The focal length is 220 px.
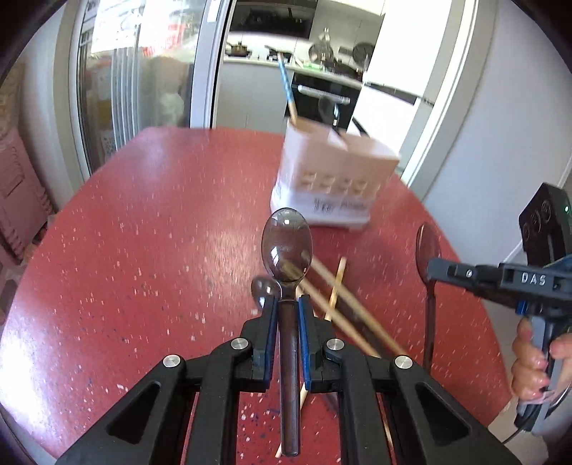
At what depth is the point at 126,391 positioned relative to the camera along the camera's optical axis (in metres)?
0.13

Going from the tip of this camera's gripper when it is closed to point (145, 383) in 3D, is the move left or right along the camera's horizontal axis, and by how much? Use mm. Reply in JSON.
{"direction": "left", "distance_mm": 50}

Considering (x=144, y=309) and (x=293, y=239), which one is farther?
(x=144, y=309)

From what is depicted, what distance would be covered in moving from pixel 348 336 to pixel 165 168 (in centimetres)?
43.6

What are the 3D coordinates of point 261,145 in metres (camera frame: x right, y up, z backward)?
(-0.072, 0.261, -0.536)

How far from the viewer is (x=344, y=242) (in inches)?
13.08

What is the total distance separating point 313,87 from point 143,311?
2.09 meters

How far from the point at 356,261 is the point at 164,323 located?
26.3 cm

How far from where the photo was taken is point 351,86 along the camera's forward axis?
156.1cm

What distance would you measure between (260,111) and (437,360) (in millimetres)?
2200

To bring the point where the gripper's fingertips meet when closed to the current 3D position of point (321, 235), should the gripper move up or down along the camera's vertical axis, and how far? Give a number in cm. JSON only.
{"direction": "up", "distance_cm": 4.9}

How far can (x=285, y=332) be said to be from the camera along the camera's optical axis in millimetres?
110

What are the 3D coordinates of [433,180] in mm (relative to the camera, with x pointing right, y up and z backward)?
(469, 205, -579)

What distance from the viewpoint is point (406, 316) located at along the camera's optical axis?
25.8 cm

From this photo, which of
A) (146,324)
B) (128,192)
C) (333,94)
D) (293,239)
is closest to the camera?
(293,239)

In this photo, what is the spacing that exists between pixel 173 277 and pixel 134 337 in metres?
0.09

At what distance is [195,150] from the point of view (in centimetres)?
45.6

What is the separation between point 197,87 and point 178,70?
19.7 centimetres

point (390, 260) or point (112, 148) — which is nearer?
point (390, 260)

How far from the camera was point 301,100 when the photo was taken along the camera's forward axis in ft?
5.62

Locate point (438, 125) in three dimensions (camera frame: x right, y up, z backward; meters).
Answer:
(0.428, 0.340, -0.456)

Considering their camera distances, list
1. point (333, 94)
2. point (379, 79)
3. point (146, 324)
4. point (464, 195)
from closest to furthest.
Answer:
point (146, 324), point (464, 195), point (379, 79), point (333, 94)

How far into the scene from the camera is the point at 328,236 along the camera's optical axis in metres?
0.33

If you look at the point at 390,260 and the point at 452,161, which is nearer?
the point at 390,260

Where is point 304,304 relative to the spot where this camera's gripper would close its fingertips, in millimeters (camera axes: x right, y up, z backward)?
(9, 2, 13)

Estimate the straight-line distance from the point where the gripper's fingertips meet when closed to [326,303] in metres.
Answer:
0.12

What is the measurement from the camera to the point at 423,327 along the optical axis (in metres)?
0.25
